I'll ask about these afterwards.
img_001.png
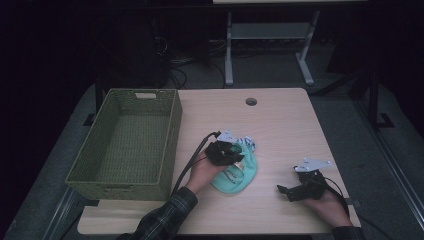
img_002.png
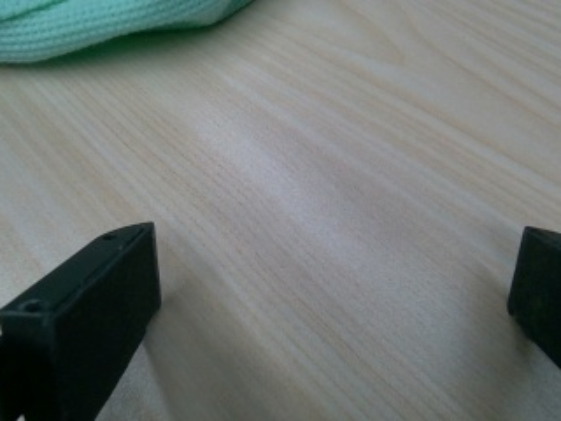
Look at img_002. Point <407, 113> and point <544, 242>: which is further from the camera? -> point <407, 113>
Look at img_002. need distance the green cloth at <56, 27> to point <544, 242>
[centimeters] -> 14.9 centimeters
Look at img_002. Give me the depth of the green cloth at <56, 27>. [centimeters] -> 12.4 centimeters
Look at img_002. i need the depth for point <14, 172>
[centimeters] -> 12.1 centimeters
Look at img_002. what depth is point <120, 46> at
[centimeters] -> 14.5 centimeters
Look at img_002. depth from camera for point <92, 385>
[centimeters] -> 6.4 centimeters
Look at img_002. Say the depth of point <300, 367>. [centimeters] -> 9.1 centimeters
